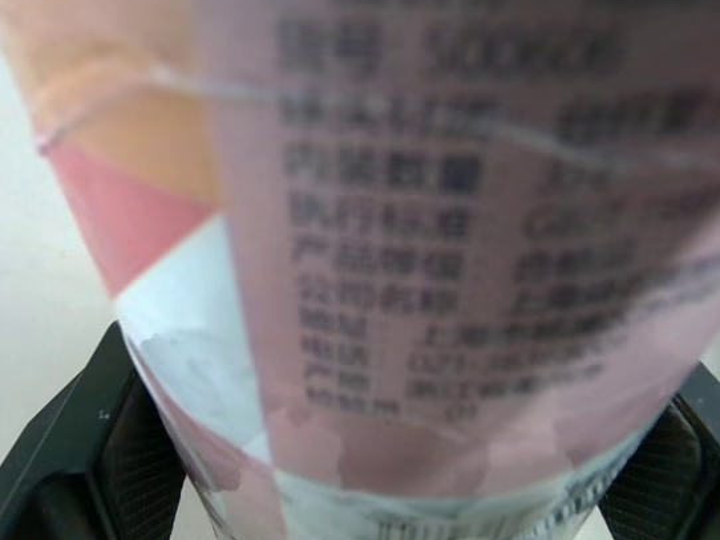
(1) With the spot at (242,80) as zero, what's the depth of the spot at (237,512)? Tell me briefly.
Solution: About 2.3 centimetres.
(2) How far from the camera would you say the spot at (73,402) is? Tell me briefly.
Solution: Roughly 6.3 centimetres from the viewpoint.
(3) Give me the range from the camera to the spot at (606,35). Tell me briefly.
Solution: Estimated at 3.9 centimetres.
